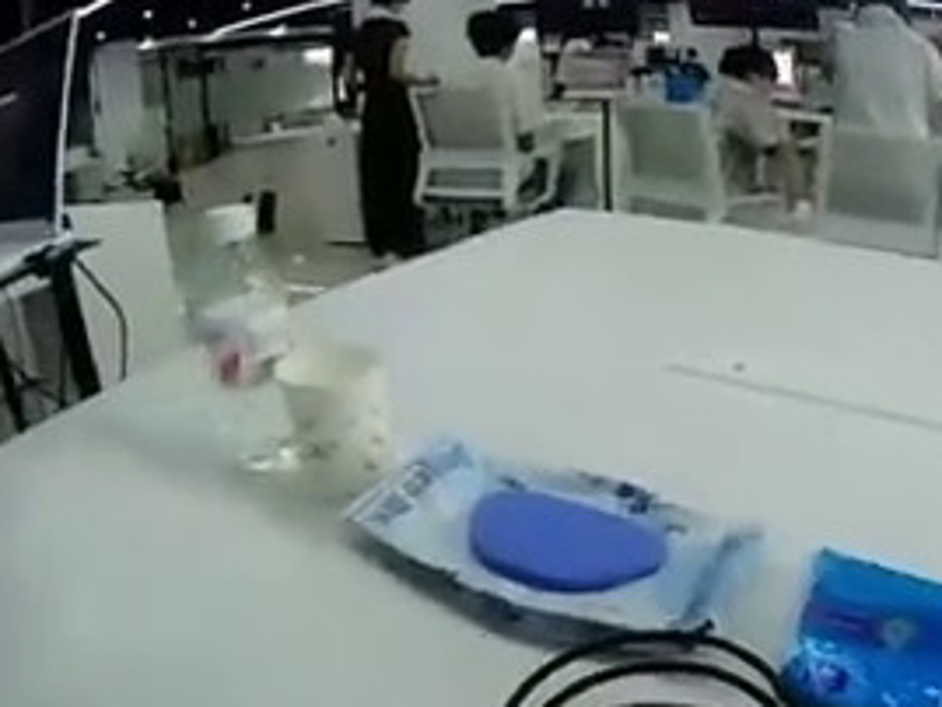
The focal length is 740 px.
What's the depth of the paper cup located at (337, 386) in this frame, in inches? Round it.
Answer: The depth is 16 inches.
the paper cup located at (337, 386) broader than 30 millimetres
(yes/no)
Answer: yes
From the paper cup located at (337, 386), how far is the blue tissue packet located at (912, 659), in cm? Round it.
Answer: Somewhere around 33 centimetres.
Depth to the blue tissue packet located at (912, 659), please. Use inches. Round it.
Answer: 11 inches.
